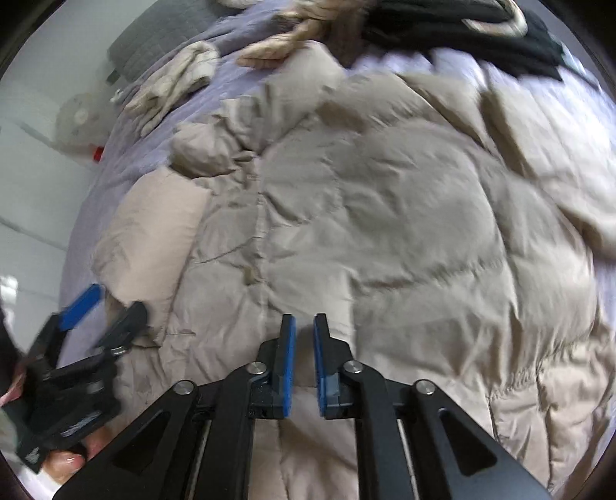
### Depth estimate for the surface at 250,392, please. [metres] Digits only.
0.065

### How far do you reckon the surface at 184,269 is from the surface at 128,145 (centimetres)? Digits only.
79.5

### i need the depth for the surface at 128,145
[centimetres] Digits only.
60.7

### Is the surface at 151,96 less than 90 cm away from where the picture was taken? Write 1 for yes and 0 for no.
1

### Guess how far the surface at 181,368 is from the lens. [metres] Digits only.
0.153

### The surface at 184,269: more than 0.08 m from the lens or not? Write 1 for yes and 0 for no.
1

